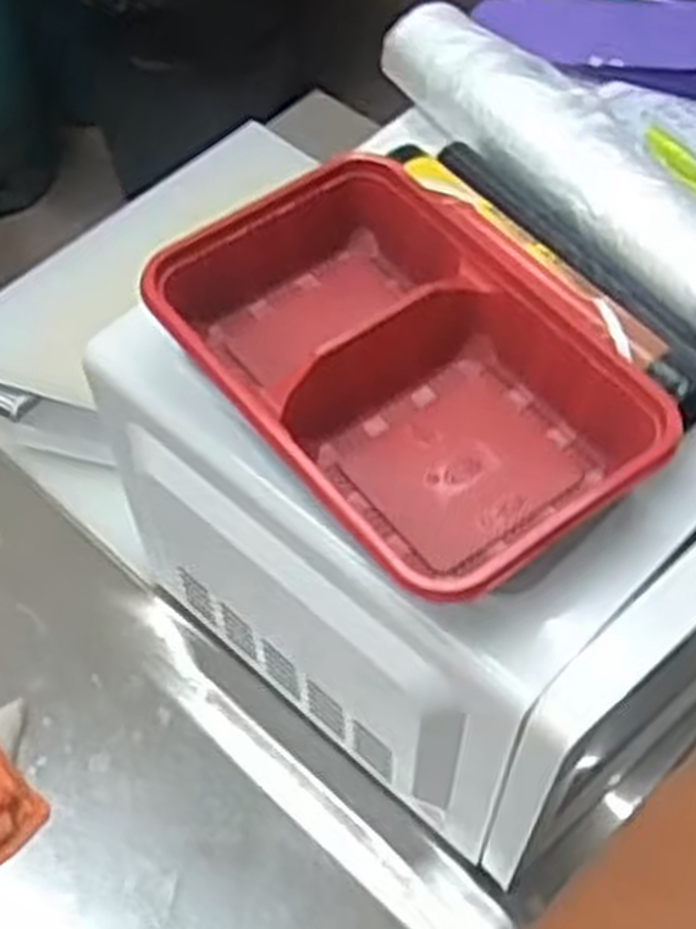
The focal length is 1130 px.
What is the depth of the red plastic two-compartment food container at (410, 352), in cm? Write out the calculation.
Opposite edges: (261, 197), (569, 535)
Physical size ≈ 20.0 cm
Size in pixels = √((569 − 261)² + (535 − 197)²) = 457 px
Distance from the camera = focal length × physical size ÷ size in pixels = 1130 × 20.0 ÷ 457 = 49.5 cm
